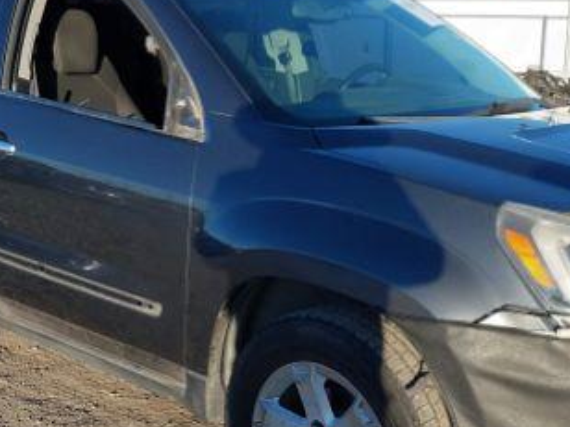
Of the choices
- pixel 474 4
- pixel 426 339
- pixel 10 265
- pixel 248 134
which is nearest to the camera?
pixel 426 339

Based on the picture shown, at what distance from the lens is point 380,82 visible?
11.4 ft

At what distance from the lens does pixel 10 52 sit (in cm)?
366

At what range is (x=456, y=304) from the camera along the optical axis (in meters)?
2.31

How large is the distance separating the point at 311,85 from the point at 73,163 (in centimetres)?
86

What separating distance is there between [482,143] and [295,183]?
0.59 metres

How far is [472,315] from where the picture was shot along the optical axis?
2.29m

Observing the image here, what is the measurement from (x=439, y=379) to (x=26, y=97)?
198 cm

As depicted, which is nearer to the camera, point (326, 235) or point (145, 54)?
point (326, 235)

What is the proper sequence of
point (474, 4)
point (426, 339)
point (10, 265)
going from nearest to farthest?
point (426, 339), point (10, 265), point (474, 4)

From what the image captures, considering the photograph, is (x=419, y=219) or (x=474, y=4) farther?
(x=474, y=4)

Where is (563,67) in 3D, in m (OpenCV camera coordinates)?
(4.75, -2.49, 16.12)

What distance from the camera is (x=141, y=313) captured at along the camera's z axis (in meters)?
3.16

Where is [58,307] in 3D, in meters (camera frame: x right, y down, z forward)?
(-0.84, 0.35, 3.50)

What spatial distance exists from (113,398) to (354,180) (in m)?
2.03

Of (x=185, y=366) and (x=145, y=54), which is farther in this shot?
(x=145, y=54)

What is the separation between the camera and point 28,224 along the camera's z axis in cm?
347

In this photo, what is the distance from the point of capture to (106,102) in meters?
3.74

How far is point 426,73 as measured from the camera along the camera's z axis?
3680 mm

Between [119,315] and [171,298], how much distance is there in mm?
295

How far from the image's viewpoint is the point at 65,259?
11.0 ft

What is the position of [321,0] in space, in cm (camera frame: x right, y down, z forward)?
(15, -85, 382)

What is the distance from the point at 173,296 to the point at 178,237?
21 cm
